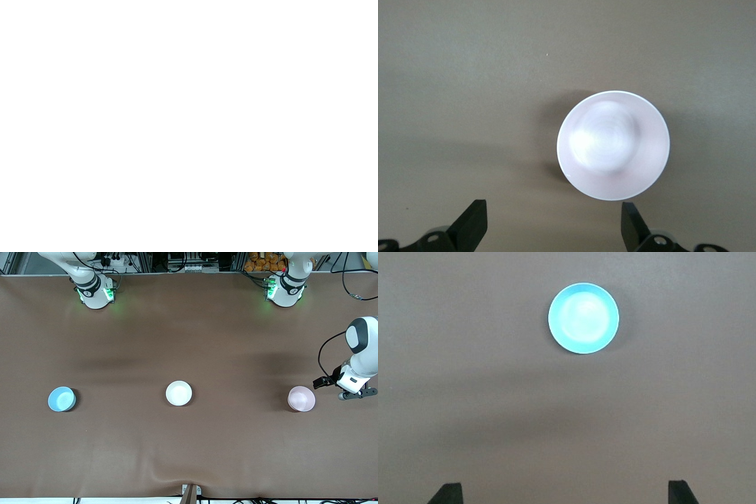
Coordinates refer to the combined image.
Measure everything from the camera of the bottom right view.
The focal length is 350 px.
the blue bowl near (583, 317) breadth (inches): 4.9
sensor-to-blue bowl near (583, 317) distance (inches): 24.5
